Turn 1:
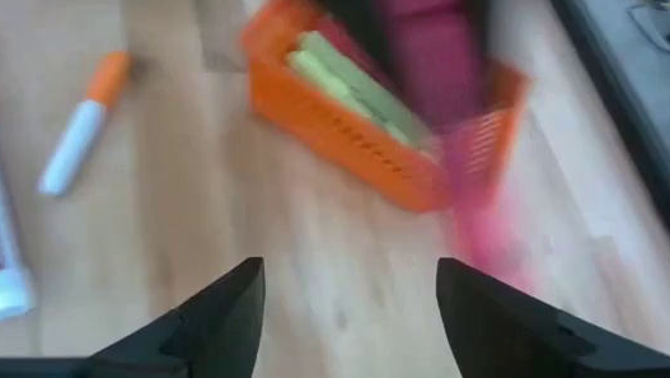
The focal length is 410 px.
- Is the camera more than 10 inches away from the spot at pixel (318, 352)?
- No
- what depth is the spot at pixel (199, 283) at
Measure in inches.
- 8 inches
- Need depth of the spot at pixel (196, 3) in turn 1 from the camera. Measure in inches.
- 11 inches
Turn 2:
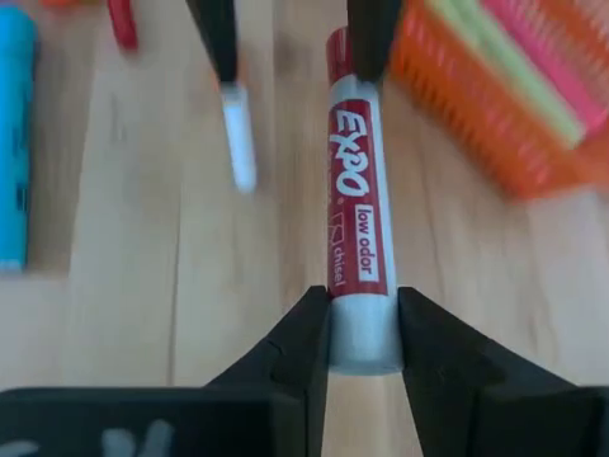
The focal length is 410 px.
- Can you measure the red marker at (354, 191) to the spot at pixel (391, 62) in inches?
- 6 inches
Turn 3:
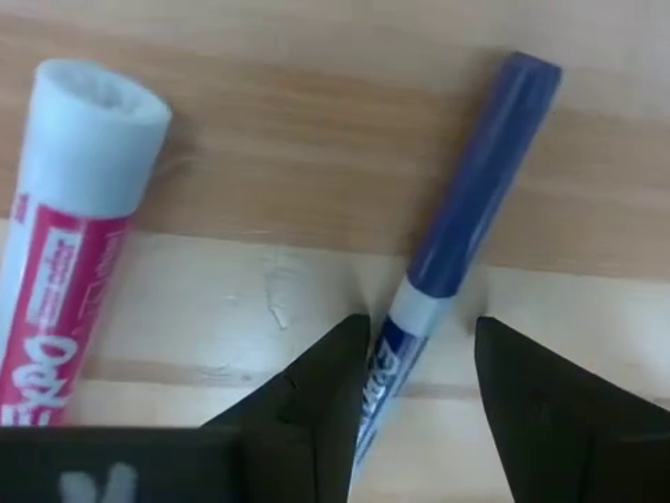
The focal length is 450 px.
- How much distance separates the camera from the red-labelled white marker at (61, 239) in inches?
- 3 inches
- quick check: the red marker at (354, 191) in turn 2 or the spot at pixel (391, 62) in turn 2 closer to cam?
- The red marker at (354, 191) in turn 2
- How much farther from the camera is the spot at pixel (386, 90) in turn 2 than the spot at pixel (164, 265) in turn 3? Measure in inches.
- 5 inches
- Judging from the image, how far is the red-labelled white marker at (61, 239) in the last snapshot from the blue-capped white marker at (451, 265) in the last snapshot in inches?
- 3 inches
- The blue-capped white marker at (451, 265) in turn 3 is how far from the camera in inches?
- 3 inches
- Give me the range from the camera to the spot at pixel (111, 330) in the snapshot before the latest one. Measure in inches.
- 7 inches
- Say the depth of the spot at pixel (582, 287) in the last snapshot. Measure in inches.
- 4 inches
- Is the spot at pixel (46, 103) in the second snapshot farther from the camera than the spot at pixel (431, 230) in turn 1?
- No
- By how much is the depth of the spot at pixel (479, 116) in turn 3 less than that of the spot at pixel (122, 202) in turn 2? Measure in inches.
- 4 inches
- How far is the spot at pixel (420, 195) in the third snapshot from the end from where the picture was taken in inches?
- 10 inches
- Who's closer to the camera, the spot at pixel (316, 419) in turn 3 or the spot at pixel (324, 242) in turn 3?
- The spot at pixel (316, 419) in turn 3
